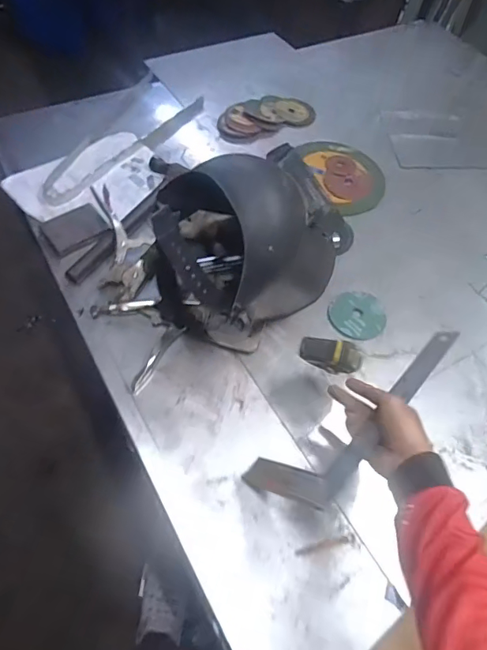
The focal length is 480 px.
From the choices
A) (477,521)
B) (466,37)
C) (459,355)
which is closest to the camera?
(477,521)

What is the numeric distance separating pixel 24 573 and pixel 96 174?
105.5 centimetres

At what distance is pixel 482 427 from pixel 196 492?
416mm

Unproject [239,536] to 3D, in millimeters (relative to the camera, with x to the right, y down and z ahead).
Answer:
(-5, 258, 585)

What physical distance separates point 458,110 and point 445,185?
30.0 centimetres

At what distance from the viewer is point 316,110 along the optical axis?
107.7 centimetres

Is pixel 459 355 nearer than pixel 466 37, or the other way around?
pixel 459 355

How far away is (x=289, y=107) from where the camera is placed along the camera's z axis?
41.21 inches

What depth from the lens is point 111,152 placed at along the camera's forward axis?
920 millimetres

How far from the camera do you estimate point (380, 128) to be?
104.4cm

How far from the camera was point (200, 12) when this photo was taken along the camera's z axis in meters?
1.949

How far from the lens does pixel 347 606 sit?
555mm

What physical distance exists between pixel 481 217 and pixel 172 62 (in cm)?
76.7

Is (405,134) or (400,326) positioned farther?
(405,134)

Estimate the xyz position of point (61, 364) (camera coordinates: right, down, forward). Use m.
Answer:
(-0.544, 0.119, 1.435)

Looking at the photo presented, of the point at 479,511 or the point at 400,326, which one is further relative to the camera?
the point at 400,326

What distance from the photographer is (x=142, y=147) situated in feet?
3.089

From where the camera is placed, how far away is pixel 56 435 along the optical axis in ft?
4.552

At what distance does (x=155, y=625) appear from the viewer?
1122mm

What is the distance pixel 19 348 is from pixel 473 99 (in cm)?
139.9

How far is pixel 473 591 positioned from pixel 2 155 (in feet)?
3.245

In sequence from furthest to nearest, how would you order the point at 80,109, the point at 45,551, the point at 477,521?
the point at 45,551 → the point at 80,109 → the point at 477,521

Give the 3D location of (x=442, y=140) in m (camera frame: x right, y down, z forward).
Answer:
(0.427, -0.395, 1.030)
